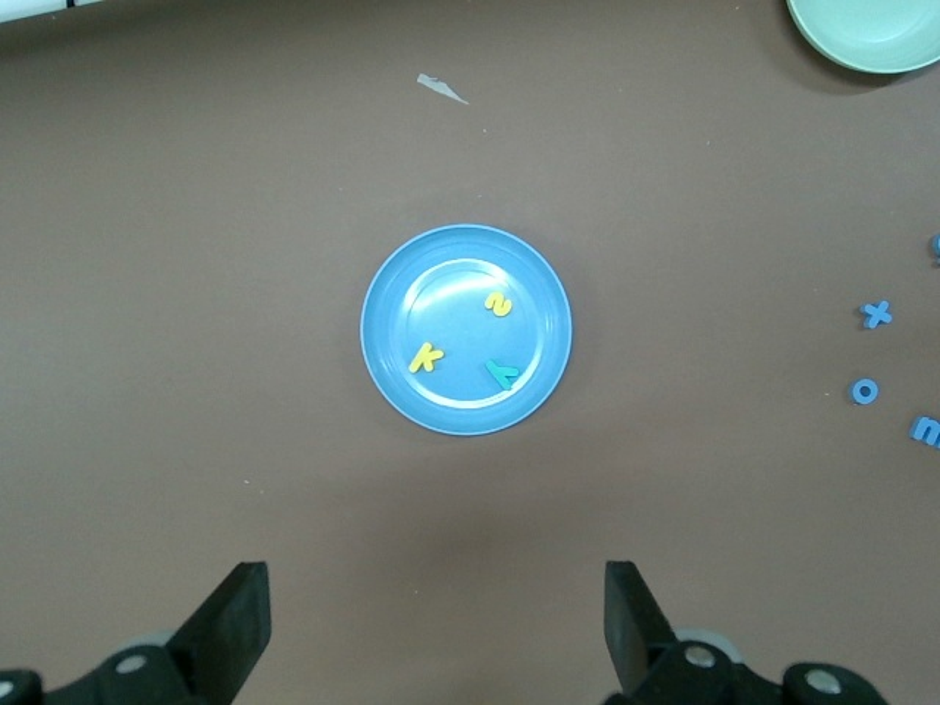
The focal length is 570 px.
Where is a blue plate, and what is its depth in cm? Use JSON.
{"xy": [464, 331], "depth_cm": 54.8}
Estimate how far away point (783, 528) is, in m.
0.57
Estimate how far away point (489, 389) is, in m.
0.55
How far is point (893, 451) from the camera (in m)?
0.57
